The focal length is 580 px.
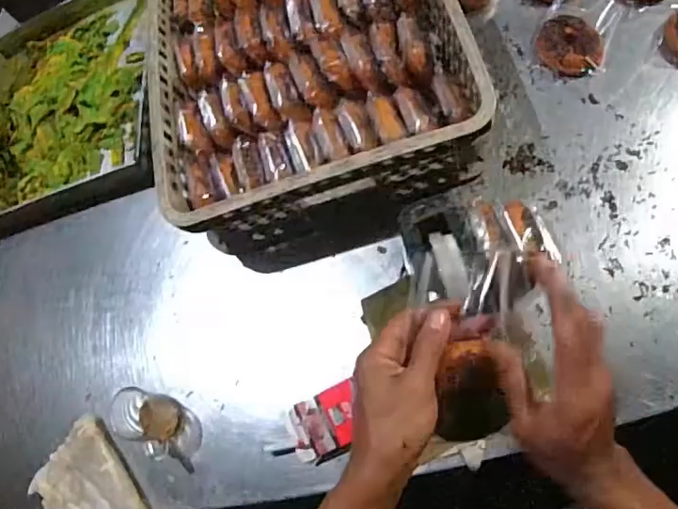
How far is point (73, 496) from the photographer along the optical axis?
0.716 m

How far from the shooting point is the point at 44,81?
0.895m

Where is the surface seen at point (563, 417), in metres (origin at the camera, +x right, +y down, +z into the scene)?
(0.148, 0.108, 0.353)

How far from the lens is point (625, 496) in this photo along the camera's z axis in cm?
35.6

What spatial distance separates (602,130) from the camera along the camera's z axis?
700mm

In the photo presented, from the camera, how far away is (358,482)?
37.6cm

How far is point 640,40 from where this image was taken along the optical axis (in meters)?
0.713

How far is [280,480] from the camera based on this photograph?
657mm

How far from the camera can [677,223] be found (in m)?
0.635

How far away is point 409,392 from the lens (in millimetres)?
385
